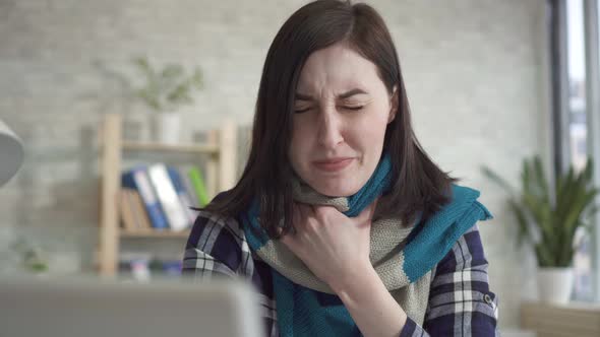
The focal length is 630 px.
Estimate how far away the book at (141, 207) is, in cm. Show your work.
Opposite edges: (135, 190), (144, 230)
Actual size: about 23.4 cm
Size in pixels = sqrt((144 - 135)^2 + (230 - 190)^2) = 41 px
Depth = focal length * actual size / size in pixels = 630 * 23.4 / 41 = 359.6 cm
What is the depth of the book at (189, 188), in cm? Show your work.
Opposite edges: (182, 166), (195, 206)
Actual size: about 24.9 cm
Size in pixels = sqrt((195 - 182)^2 + (206 - 166)^2) = 42 px
Depth = focal length * actual size / size in pixels = 630 * 24.9 / 42 = 373.5 cm
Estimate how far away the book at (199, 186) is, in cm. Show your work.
Opposite edges: (192, 167), (206, 204)
Actual size: about 23.5 cm
Size in pixels = sqrt((206 - 192)^2 + (204 - 167)^2) = 40 px
Depth = focal length * actual size / size in pixels = 630 * 23.5 / 40 = 370.1 cm
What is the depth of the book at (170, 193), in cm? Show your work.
Opposite edges: (154, 164), (182, 230)
Actual size: about 41.4 cm
Size in pixels = sqrt((182 - 154)^2 + (230 - 164)^2) = 72 px
Depth = focal length * actual size / size in pixels = 630 * 41.4 / 72 = 362.2 cm
